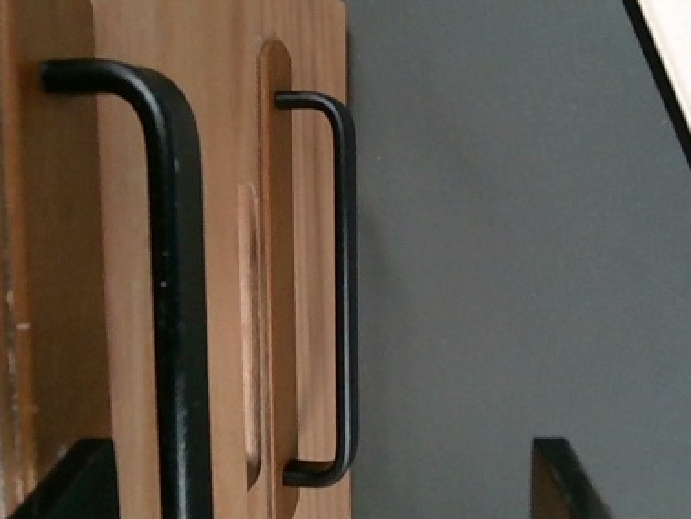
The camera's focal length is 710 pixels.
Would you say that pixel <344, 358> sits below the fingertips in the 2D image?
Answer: No.
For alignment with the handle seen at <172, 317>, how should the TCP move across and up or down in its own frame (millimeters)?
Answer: Correction is 30 millimetres left and 31 millimetres up.
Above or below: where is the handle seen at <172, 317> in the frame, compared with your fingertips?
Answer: In the frame, the handle seen at <172, 317> is above the fingertips.
